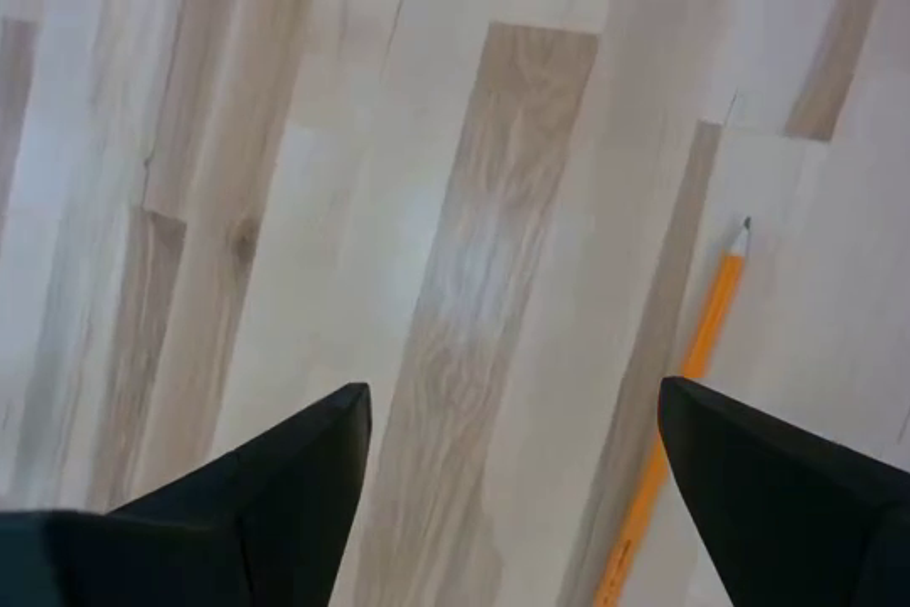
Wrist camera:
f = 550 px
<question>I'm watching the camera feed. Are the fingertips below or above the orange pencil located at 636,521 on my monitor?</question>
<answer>above</answer>
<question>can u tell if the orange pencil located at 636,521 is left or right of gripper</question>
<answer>right</answer>
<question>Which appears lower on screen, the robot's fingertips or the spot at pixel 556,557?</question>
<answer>the spot at pixel 556,557</answer>
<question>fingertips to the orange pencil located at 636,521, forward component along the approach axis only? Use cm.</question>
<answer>7.0</answer>
